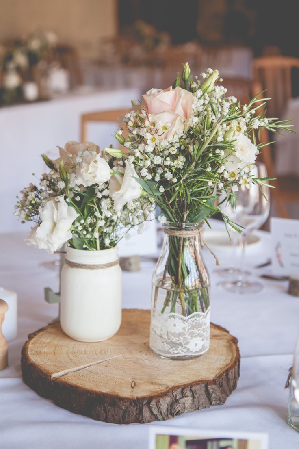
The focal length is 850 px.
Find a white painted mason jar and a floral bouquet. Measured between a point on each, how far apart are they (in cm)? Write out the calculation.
White painted mason jar: pixel (90, 294), depth ~ 115.2 cm
Floral bouquet: pixel (191, 177), depth ~ 106.2 cm
Gap across the image ~ 20.2 cm
Depth gap = 115.2 - 106.2 = 9.0 cm
Total distance = sqrt(gap across the image**2 + depth gap**2) = sqrt(20.2**2 + 9.0**2) = 22.1 cm
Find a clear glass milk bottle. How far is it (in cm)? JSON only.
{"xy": [180, 296], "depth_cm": 112.2}
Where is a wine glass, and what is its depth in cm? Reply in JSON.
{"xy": [250, 222], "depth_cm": 153.9}
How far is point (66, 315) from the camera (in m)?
1.169
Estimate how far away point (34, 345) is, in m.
1.171
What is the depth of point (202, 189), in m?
1.074
